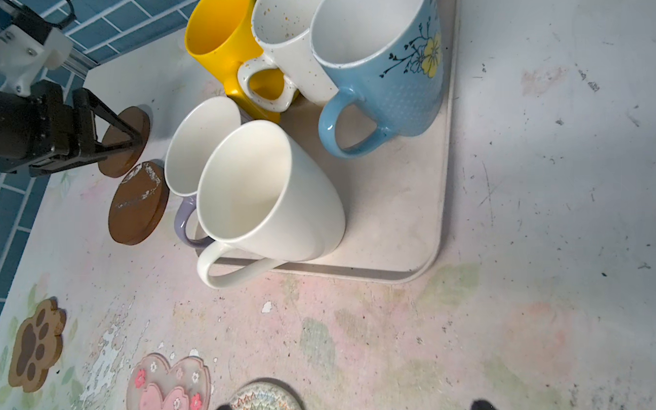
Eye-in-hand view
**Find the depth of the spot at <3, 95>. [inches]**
12.3 inches

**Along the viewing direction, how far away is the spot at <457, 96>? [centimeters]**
28.5 centimeters

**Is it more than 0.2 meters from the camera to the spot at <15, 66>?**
yep

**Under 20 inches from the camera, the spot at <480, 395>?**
yep

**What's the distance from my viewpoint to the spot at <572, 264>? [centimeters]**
20.2 centimeters

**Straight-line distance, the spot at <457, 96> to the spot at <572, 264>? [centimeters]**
15.5 centimeters

